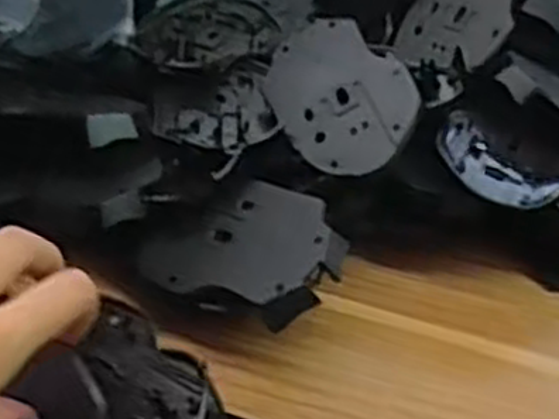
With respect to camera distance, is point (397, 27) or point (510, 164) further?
point (397, 27)

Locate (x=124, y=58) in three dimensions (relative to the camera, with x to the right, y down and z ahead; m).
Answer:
(-0.094, -0.092, 0.610)

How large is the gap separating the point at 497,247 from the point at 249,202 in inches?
5.19

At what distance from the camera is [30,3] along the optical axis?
62.5cm

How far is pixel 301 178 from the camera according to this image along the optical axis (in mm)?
524

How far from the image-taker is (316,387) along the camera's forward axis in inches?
18.83

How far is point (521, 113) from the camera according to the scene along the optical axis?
53.9 cm

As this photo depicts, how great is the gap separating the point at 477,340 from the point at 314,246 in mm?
104

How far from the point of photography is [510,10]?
0.564 m

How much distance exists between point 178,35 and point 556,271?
281mm

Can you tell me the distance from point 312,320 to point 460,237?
90 mm

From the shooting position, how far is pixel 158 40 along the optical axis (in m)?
0.629

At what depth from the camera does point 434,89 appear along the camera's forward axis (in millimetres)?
543

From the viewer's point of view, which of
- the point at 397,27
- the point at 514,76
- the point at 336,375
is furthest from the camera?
the point at 397,27

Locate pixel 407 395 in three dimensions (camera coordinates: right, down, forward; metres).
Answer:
(0.062, 0.091, 0.481)

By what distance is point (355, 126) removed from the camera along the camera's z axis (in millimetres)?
532

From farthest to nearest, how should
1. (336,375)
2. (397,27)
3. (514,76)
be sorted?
(397,27), (514,76), (336,375)

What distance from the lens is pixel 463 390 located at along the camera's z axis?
48.7cm

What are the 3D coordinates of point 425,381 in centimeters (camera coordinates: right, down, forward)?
(7.2, 8.5, 48.9)

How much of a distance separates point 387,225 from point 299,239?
6.7 centimetres

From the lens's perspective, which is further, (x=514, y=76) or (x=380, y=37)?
(x=380, y=37)

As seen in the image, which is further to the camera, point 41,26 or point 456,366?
point 41,26

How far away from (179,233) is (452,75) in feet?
0.576
